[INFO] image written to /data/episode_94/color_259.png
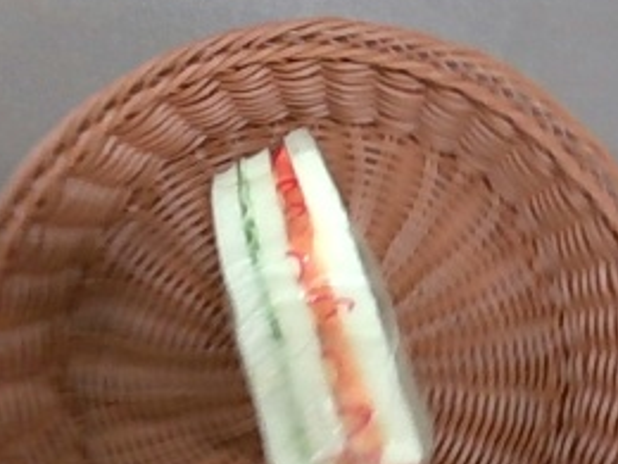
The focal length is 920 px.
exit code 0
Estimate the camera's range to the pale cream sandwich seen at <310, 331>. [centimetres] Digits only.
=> 30.7
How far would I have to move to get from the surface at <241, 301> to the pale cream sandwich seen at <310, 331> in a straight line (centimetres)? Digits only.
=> 3.6
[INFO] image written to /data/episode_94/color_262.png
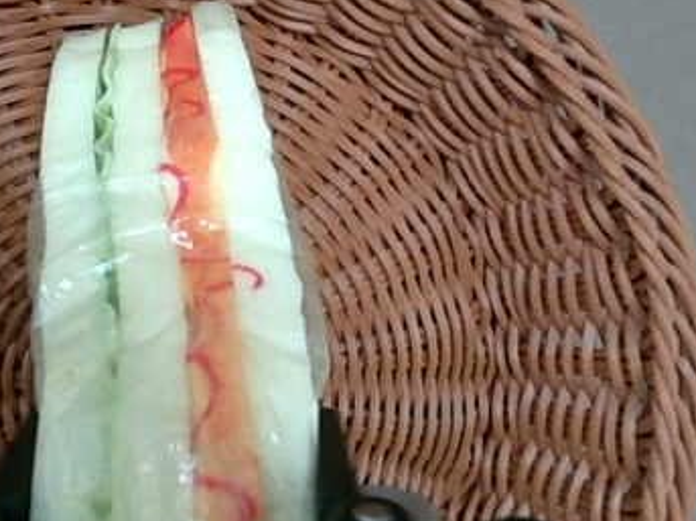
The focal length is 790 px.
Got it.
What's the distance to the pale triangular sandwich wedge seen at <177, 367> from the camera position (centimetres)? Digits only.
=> 13.8
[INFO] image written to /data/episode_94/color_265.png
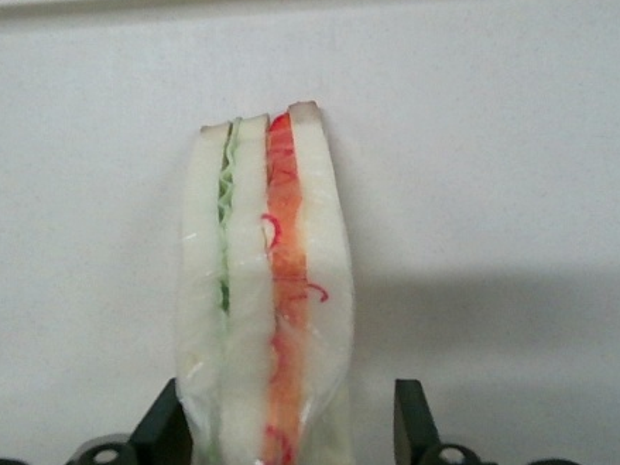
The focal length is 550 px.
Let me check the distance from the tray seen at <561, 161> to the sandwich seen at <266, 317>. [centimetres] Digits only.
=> 13.9
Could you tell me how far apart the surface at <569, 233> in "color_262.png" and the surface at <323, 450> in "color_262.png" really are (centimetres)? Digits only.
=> 11.0
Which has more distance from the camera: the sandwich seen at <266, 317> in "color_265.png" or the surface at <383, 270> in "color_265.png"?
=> surface at <383, 270> in "color_265.png"
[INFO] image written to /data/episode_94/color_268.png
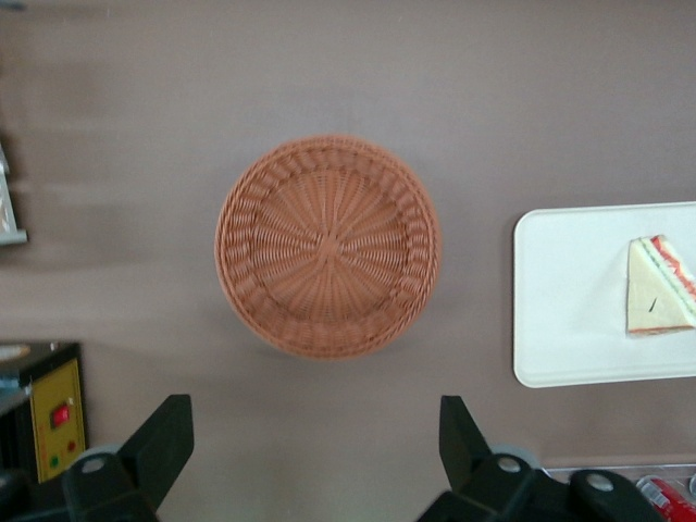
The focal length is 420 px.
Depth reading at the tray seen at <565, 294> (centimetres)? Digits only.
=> 62.0
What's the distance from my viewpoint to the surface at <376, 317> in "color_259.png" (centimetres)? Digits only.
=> 30.8
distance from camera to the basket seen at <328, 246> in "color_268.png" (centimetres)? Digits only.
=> 58.7
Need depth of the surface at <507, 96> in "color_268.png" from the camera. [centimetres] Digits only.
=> 58.3
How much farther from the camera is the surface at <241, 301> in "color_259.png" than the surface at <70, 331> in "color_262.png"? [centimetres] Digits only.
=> 19.3
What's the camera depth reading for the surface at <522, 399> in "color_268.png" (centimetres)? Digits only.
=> 64.2
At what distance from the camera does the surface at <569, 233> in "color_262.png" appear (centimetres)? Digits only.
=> 22.1
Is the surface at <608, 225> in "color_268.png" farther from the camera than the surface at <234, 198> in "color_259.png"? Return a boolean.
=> True
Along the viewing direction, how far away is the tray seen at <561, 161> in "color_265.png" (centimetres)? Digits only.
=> 21.1
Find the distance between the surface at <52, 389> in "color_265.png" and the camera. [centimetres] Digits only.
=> 22.4
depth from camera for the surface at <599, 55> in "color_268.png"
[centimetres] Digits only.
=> 58.0
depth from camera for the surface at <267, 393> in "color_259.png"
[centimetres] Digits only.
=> 30.4
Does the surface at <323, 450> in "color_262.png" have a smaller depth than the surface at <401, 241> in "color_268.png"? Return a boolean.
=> True
